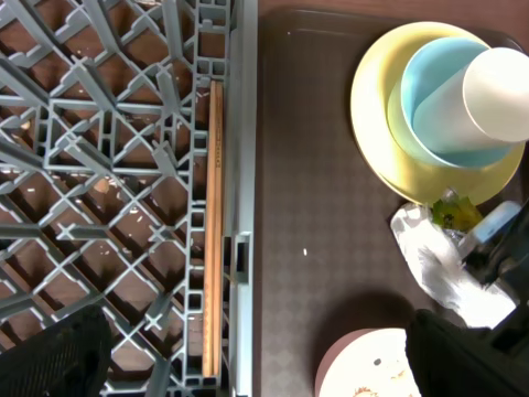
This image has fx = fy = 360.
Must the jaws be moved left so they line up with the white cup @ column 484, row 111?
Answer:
no
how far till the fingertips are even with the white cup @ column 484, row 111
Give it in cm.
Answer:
Approx. 19.7cm.
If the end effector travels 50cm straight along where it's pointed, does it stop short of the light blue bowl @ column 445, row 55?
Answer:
no
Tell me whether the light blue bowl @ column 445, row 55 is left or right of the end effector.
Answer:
Pretty sure it's right.
